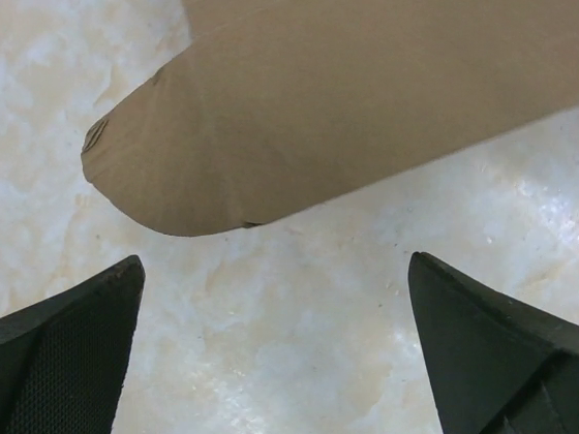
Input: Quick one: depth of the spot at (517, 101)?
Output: about 11 centimetres
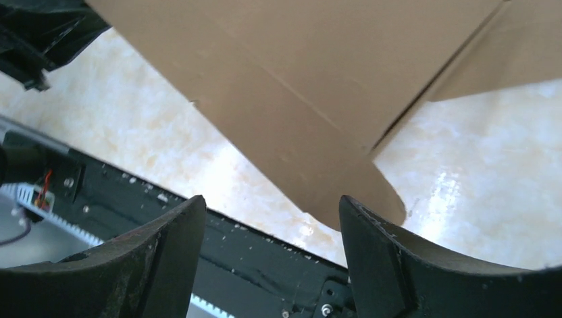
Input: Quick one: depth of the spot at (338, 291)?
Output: about 33 centimetres
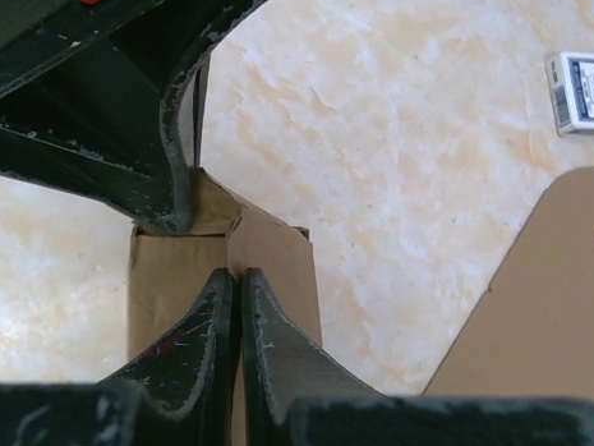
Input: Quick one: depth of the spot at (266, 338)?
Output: about 10 centimetres
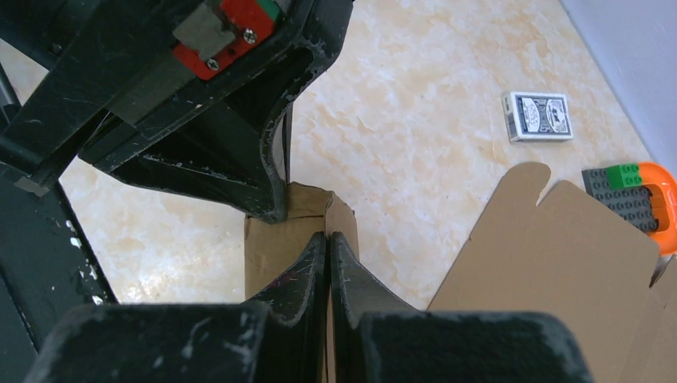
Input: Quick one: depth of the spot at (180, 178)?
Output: about 14 centimetres
